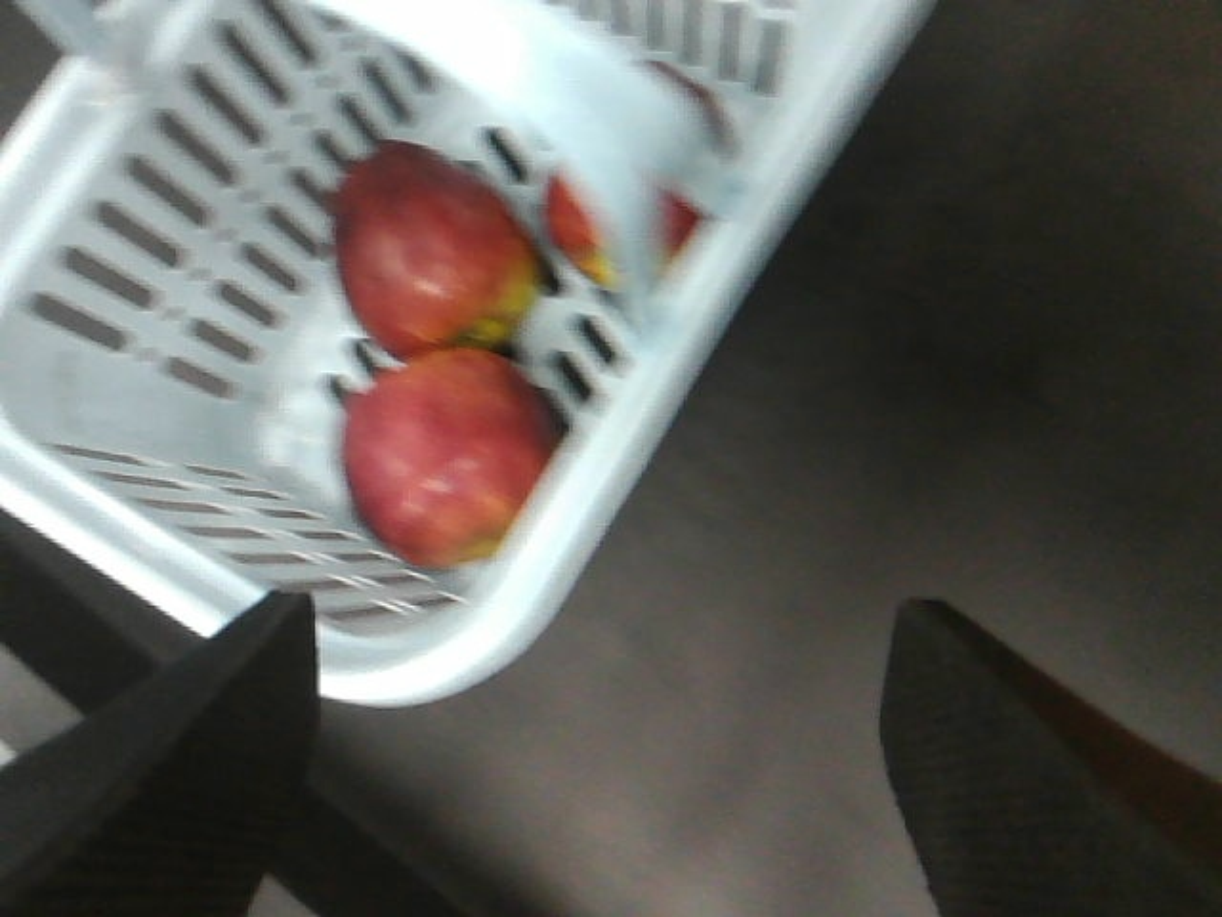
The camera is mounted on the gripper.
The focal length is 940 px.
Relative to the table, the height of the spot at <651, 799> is 0.0 cm.
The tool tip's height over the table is 25.0 cm.
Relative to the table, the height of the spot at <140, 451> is 8.4 cm.
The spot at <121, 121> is 14.1 cm above the table.
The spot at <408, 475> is 7.8 cm above the table.
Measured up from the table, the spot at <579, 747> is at 0.0 cm.
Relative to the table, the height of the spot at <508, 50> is 24.9 cm.
